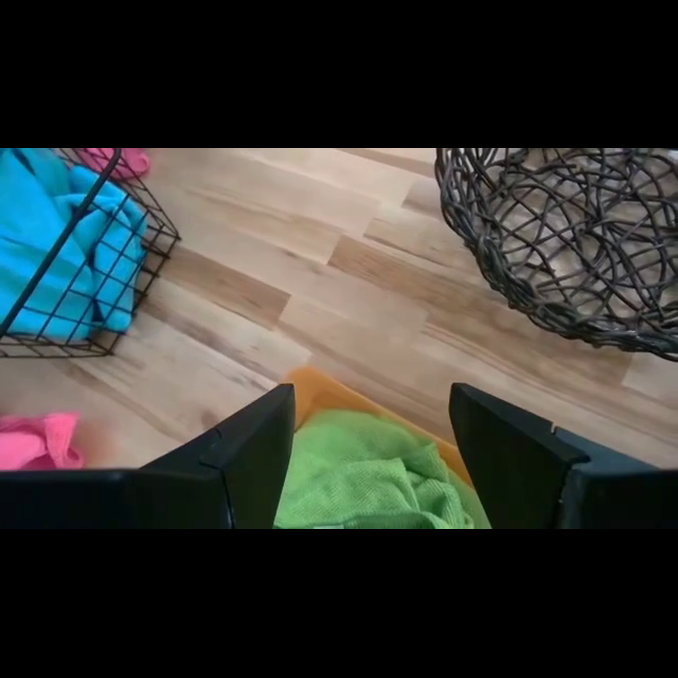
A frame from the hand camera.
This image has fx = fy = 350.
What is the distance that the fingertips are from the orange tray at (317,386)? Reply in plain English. approx 8.1 inches
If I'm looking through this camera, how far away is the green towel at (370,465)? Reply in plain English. About 9.9 inches from the camera.
